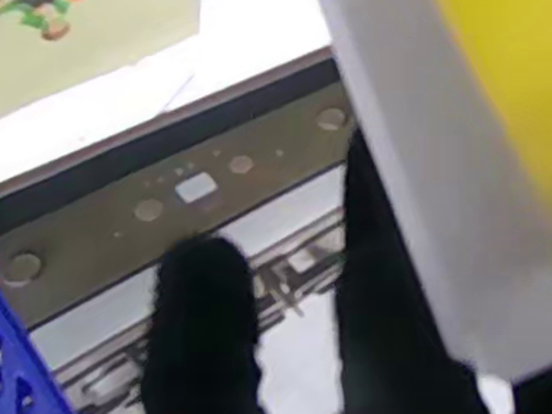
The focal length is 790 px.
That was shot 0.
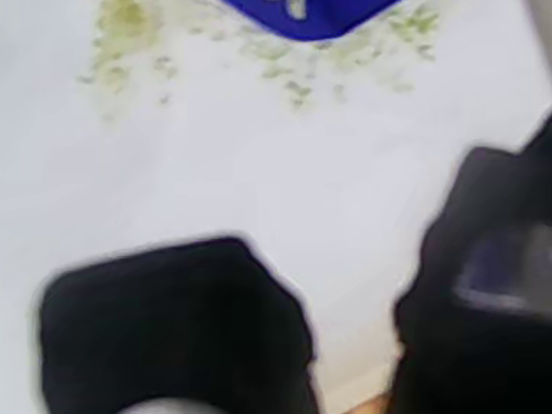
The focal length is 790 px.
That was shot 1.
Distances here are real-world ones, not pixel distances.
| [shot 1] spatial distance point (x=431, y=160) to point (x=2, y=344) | 33 cm |
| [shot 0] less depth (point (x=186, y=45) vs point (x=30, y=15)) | point (x=30, y=15) |
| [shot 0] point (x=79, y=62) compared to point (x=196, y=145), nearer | point (x=79, y=62) |
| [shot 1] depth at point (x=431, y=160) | 57 cm |
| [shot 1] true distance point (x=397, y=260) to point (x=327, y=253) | 5 cm |
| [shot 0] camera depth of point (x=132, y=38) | 39 cm |
